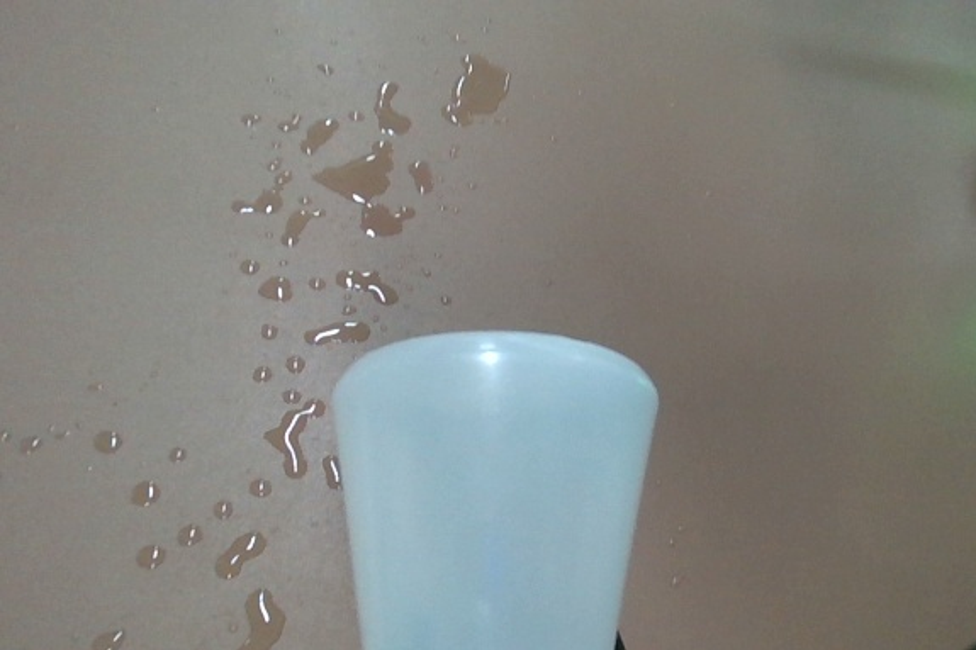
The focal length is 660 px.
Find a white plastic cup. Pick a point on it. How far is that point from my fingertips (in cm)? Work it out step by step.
Where the fingertips would meet: at (503, 649), depth ≈ 16.4 cm
White plastic cup: at (496, 448), depth ≈ 11.8 cm
Forward = object depth - fingertip depth = 11.8 - 16.4 = -4.6 cm
Right of the fingertips ≈ 0.2 cm
Down from the fingertips ≈ -5.3 cm
Distance = √(forward² + right² + down²) = √((-4.6)² + 0.2² + (-5.3)²) = 7.0 cm
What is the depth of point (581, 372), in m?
0.122
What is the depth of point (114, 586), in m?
0.278
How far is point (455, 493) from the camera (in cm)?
11.6
